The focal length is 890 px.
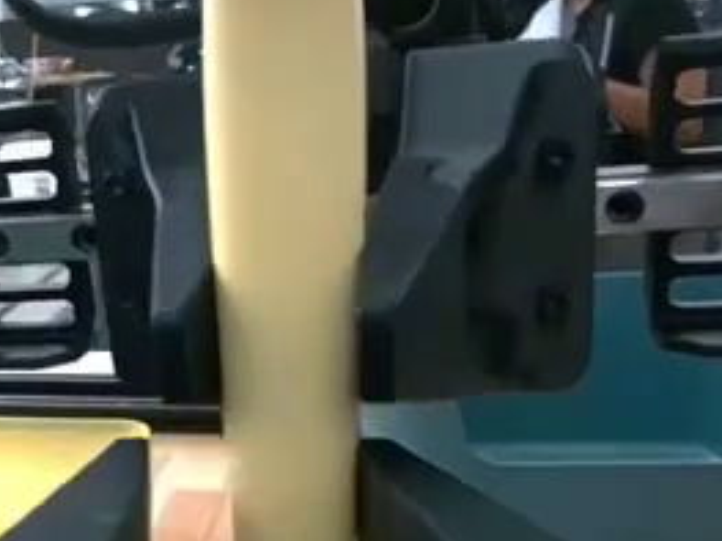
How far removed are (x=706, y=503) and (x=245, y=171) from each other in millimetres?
417

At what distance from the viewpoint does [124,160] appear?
6.23 inches

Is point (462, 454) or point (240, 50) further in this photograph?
point (462, 454)

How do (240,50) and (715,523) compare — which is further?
(715,523)

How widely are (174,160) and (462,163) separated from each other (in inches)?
1.84

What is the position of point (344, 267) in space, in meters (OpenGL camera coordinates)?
(-0.002, 0.000, -0.101)

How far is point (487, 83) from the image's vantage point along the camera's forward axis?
0.15 meters

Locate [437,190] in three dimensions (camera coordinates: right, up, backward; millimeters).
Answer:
(10, 11, -130)

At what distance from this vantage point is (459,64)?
0.16 m

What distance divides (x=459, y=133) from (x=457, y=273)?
0.102 feet

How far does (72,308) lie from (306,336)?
11.1cm

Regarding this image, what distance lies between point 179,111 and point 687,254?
103mm

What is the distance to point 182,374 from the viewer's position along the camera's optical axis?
0.330ft

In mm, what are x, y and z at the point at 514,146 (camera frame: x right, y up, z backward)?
(23, 19, -149)

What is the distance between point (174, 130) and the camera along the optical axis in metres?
0.15

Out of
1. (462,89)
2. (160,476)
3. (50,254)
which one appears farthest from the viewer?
(160,476)

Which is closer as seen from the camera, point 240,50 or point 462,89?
point 240,50

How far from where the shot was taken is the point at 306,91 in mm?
97

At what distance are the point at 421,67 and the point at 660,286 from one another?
0.219 feet

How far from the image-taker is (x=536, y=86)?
153 millimetres

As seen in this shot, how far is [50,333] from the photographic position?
0.635ft

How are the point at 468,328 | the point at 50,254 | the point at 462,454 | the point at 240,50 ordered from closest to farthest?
1. the point at 240,50
2. the point at 468,328
3. the point at 50,254
4. the point at 462,454

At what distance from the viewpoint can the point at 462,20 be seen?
19.4cm
